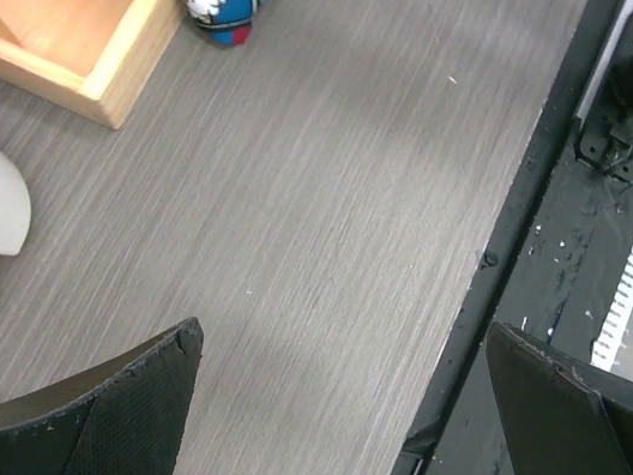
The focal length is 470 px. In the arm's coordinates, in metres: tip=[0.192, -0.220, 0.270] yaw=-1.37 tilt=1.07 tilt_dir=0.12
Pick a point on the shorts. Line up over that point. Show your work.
Shorts: pixel (221, 5)
Going straight down, the gripper lands at: (305, 350)
Offset right in the picture: about -0.079 m
Offset up in the picture: about 0.284 m
Picture right, in the arm's axes = (cos(yaw), sin(yaw)) = (cos(-1.37), sin(-1.37)) = (0.199, -0.980)
Picture up, in the arm's axes = (-sin(yaw), cos(yaw)) = (0.980, 0.199)
Move = offset right * picture right + offset up * picture up = -0.079 * (0.199, -0.980) + 0.284 * (0.980, 0.199) = (0.263, 0.134) m
New position = tip + move = (0.192, -0.220) + (0.263, 0.134) = (0.455, -0.086) m
Length of the move = sqrt(0.263^2 + 0.134^2) = 0.295 m
Already lined up (within 0.02 m)? 0.295 >= 0.02, so no
